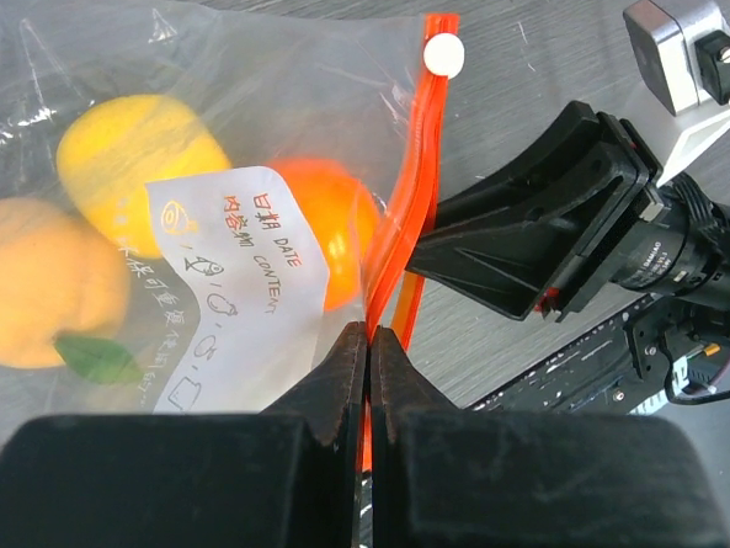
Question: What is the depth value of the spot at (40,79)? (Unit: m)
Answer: 0.261 m.

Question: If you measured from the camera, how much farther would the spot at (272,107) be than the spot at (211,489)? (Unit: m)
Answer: 0.279 m.

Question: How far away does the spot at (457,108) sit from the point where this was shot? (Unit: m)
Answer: 0.357 m.

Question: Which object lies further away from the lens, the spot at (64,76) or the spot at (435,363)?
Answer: The spot at (435,363).

